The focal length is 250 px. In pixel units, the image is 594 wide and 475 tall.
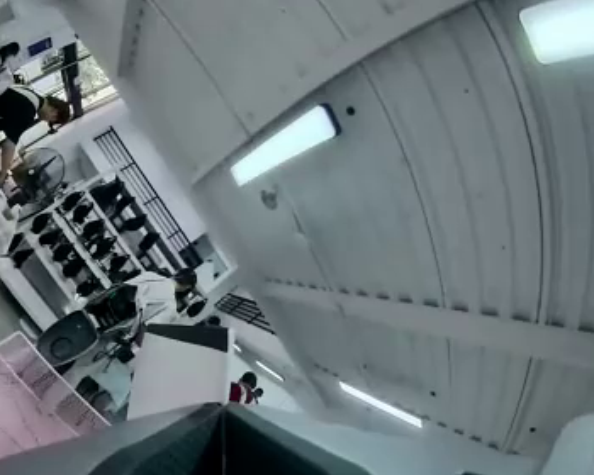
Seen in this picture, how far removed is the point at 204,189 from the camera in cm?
348.2

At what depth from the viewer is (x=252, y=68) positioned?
189.6cm

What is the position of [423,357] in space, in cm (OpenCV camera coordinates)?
(134.8, 115.0, 245.6)

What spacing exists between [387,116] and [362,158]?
1.161ft

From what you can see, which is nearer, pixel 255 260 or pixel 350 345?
pixel 350 345

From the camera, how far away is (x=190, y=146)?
3.102 m

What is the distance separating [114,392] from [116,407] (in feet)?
0.435

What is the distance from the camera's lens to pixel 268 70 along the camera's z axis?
1.827 metres

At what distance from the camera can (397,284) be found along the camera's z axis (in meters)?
2.258

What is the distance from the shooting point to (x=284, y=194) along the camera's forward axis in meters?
2.572

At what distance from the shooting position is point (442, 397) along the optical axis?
2.538 metres

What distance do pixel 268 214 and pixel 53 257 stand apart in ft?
7.733

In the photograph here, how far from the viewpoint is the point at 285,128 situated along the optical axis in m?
1.627

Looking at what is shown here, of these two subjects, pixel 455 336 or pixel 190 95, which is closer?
pixel 455 336

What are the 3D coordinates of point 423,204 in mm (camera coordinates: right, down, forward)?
(840, -231, 1742)

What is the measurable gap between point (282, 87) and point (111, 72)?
274.7 centimetres

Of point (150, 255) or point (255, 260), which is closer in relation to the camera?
point (150, 255)

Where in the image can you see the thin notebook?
(177,370)
